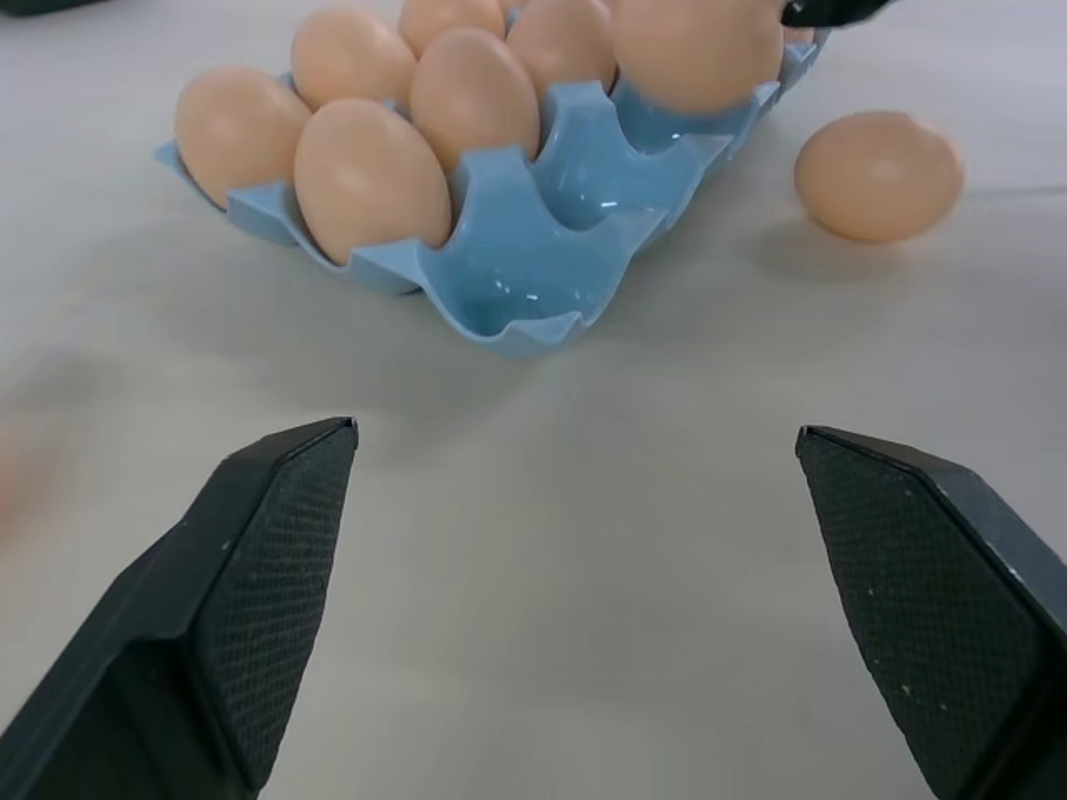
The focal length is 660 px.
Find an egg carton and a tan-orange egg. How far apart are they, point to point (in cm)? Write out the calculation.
Egg carton: at (551, 232), depth: about 18.3 cm
Tan-orange egg: at (372, 187), depth: about 16.8 cm
Gap across the image: about 4.7 cm
Depth gap = 18.3 - 16.8 = 1.5 cm
Distance = sqrt(gap across the image^2 + depth gap^2) = sqrt(4.7^2 + 1.5^2) = 4.9 cm
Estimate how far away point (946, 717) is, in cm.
6.8
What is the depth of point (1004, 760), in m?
0.061
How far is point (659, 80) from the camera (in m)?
0.205
